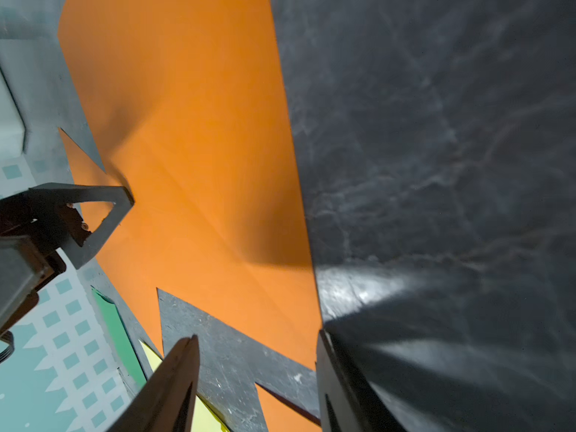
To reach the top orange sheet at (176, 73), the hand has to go left.
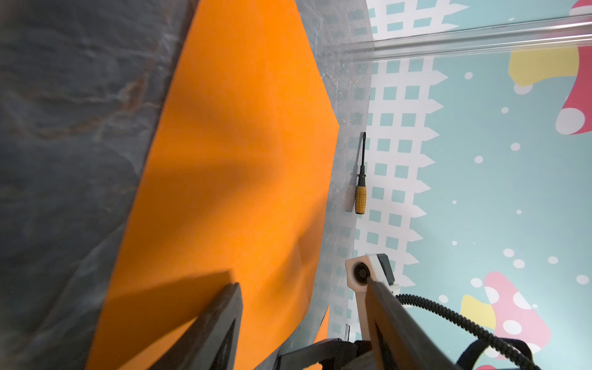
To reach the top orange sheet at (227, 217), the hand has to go left.
